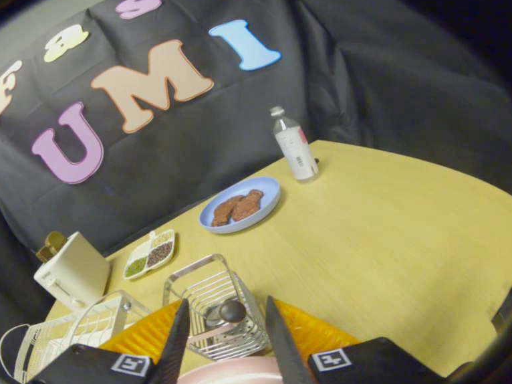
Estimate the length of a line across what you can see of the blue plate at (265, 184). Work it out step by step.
Actual size ~ 19.3 cm
Edge pixels: (201, 225), (279, 186)
Apparent size = sqrt((279 - 201)**2 + (225 - 186)**2) = 87 px
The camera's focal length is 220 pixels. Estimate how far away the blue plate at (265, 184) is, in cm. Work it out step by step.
Depth = focal length * actual size / apparent size = 220 * 19.3 / 87 = 48.8 cm
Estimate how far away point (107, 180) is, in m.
0.691
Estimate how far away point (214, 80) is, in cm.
58.2
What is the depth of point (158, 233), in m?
0.595
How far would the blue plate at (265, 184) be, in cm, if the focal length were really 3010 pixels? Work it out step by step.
Depth = focal length * actual size / apparent size = 3010 * 19.3 / 87 = 667.7 cm
